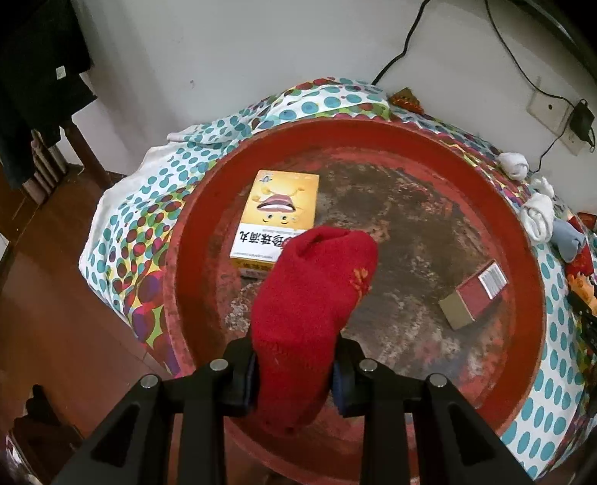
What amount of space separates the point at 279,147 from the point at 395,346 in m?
0.20

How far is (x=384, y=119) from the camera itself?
29.1cm

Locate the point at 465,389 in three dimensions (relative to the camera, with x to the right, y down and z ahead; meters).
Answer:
(0.128, 0.108, 0.117)

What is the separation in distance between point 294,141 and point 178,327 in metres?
0.20

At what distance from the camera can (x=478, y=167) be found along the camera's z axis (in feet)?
0.84

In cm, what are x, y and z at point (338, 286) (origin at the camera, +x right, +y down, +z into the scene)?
(1.6, 1.8, 9.4)

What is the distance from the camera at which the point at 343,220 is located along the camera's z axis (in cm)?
19.7

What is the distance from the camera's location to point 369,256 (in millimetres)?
109

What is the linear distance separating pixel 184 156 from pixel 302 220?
46.7 centimetres

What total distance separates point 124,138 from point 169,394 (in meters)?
1.10

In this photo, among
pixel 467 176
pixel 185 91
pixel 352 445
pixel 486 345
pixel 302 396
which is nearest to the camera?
pixel 302 396

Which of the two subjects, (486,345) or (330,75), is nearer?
(486,345)

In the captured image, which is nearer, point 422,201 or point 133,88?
point 422,201

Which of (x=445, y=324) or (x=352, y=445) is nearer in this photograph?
(x=352, y=445)

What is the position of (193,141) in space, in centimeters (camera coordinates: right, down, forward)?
(-25.2, -24.9, 49.4)

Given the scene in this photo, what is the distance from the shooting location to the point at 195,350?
111 mm

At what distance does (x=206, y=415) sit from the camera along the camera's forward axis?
4.8 centimetres

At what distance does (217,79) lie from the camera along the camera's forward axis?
1.428ft

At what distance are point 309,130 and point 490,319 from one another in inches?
10.00

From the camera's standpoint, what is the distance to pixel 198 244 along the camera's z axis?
0.529ft

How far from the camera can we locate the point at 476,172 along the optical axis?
0.644ft

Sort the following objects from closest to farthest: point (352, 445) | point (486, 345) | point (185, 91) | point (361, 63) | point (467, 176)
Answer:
point (352, 445) → point (486, 345) → point (467, 176) → point (361, 63) → point (185, 91)

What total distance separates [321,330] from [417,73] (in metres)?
0.43
